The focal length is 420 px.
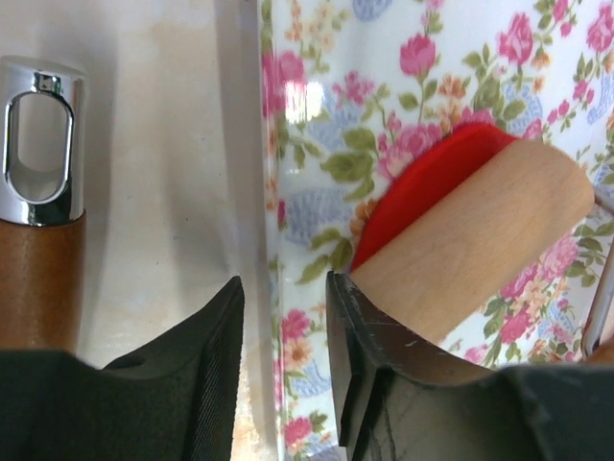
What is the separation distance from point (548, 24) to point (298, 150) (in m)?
0.120

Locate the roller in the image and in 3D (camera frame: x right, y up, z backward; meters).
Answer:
(472, 236), at (0.059, -0.002, -0.150)

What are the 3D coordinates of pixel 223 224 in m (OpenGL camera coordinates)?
(-0.030, 0.002, -0.146)

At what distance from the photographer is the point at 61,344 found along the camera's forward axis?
11.4 centimetres

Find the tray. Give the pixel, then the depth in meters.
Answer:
(269,173), 0.145 meters

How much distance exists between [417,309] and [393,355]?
0.226 ft

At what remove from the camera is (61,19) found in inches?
4.06

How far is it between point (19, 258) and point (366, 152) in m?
0.115

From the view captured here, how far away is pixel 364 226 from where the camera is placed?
171mm

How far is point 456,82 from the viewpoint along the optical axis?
162mm

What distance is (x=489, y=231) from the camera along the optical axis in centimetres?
15.1

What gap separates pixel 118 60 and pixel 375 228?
109mm

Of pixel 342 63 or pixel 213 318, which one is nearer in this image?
pixel 213 318

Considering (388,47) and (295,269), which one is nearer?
(388,47)

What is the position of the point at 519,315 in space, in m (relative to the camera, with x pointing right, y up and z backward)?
(0.128, -0.052, -0.255)

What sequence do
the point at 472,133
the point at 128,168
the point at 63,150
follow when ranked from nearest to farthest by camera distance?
the point at 63,150
the point at 128,168
the point at 472,133

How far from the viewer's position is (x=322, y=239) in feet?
0.541

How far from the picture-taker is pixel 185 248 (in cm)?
14.3

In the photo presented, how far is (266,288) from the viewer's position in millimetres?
164
